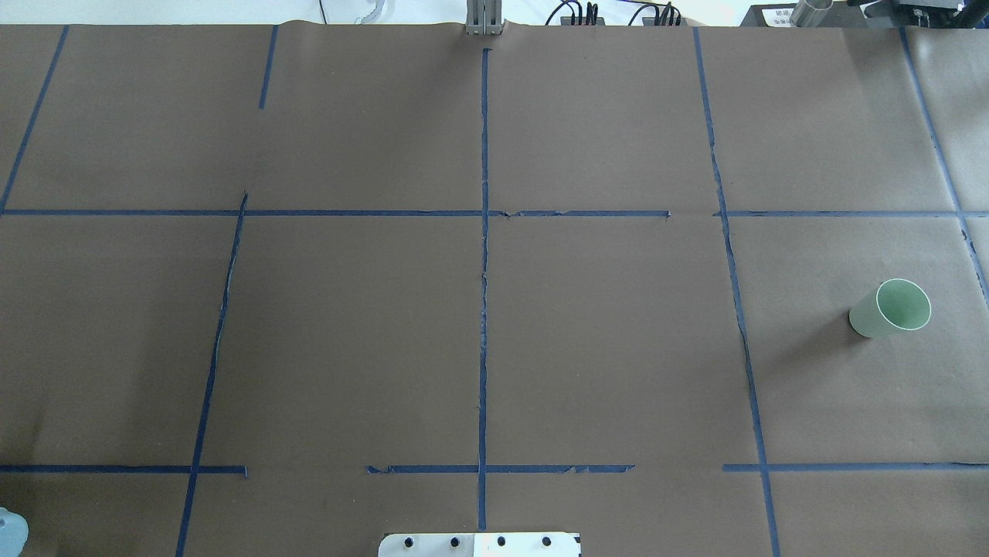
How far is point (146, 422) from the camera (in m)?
0.77
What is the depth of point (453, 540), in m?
0.70
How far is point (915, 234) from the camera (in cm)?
89.2
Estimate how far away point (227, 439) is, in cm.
76.5
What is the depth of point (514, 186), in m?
0.92
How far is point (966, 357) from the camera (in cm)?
81.9
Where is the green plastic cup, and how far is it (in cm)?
(901, 304), 80.0 cm
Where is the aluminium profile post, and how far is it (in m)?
(484, 17), 0.994 m
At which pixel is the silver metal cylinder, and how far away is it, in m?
(807, 13), 1.076 m
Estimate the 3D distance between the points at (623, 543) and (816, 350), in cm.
41.5
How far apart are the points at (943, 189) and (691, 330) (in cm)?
53.1
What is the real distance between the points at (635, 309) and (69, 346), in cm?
86.8
